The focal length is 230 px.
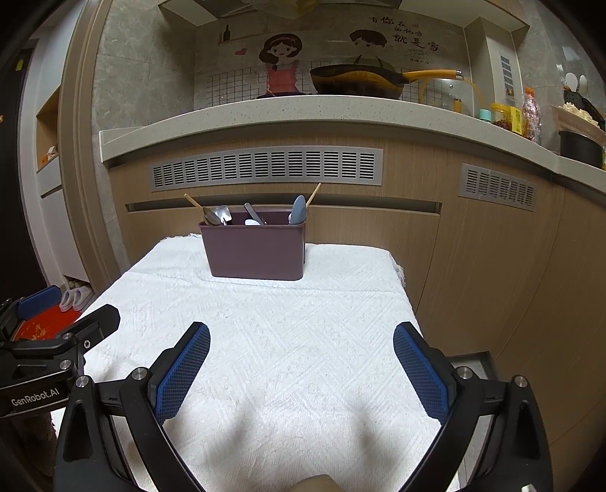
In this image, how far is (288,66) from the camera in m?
0.785

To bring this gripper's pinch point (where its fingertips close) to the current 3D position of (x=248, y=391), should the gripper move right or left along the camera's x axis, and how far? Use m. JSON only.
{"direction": "left", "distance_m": 0.058}

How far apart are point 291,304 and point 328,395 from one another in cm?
16.5

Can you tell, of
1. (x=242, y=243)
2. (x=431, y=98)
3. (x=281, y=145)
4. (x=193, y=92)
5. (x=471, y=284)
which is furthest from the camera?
(x=193, y=92)

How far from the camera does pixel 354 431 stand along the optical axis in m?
0.175

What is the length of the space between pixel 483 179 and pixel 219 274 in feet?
2.046

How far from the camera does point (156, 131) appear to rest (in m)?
0.432

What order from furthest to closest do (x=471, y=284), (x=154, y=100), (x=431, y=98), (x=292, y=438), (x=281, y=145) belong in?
(x=431, y=98) → (x=154, y=100) → (x=471, y=284) → (x=281, y=145) → (x=292, y=438)

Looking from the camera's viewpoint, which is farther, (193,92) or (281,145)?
(193,92)

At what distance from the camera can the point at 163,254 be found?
505mm

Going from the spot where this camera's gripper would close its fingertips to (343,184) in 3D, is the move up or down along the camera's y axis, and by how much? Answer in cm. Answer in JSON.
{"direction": "up", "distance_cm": 19.1}

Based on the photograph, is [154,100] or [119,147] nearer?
[119,147]

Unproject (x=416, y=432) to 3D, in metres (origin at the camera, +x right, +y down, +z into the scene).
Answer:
(0.113, 0.173, 0.161)

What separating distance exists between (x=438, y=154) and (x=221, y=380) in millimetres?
560

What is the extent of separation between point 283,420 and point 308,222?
16.25 inches

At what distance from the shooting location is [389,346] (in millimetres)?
270

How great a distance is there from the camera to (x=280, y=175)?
0.482 m

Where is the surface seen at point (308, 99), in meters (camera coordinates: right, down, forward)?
(0.015, -0.305, 0.379)

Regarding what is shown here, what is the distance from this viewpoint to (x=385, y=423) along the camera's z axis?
0.178m

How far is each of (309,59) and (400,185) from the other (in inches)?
31.62

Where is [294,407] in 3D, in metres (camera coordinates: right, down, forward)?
(-0.007, 0.154, 0.203)

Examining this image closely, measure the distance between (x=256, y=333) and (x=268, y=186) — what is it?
0.325 meters

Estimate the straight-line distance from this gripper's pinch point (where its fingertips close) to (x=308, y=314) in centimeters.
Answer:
21.1

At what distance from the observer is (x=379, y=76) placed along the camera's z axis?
47.7 centimetres

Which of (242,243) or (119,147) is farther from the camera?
(119,147)

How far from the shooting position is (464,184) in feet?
1.382

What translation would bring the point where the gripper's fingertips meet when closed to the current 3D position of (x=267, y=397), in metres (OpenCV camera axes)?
(-0.037, 0.112, 0.084)
